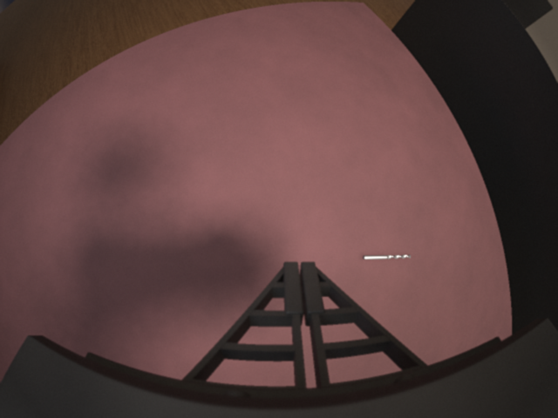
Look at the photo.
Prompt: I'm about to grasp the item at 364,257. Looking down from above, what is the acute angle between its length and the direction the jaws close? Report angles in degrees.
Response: 3 degrees

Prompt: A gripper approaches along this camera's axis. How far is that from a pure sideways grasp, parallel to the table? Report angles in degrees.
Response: 77 degrees

